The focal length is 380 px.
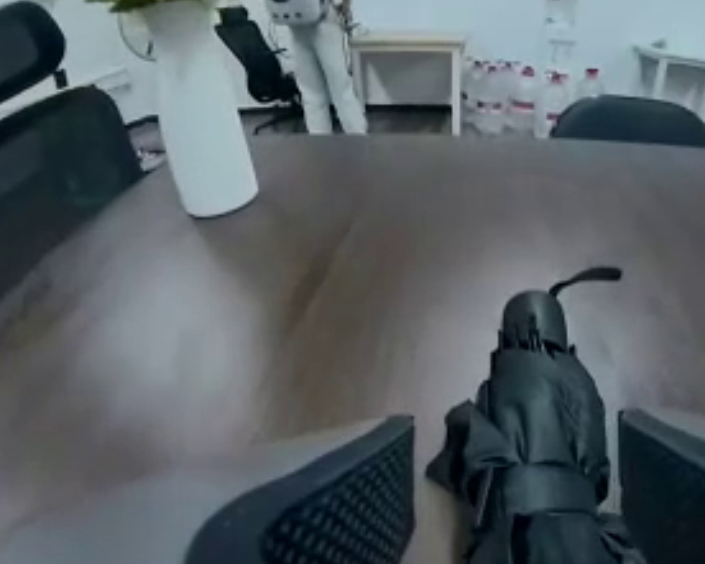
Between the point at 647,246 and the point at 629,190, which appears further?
the point at 629,190

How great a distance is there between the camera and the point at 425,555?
16.4cm

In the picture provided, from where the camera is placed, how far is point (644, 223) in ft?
1.007

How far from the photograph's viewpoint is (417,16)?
8.201 ft

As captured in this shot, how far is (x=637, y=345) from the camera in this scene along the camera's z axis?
20.8 centimetres

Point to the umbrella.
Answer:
(542, 373)

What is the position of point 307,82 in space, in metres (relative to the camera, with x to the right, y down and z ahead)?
(-0.315, -1.120, 2.152)

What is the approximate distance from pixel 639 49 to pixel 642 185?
2.788 metres

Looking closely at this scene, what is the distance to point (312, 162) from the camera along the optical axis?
21.92 inches

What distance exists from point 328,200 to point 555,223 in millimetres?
253

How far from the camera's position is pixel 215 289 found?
35.1cm

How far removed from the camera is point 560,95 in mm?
2112

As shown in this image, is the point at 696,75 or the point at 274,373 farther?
the point at 696,75

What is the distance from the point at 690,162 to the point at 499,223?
1.218 ft

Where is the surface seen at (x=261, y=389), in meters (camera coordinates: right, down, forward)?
(-0.058, 0.067, 0.258)

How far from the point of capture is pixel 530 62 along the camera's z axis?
2.396 metres

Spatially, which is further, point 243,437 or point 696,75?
point 696,75

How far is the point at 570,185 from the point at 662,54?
101.92 inches
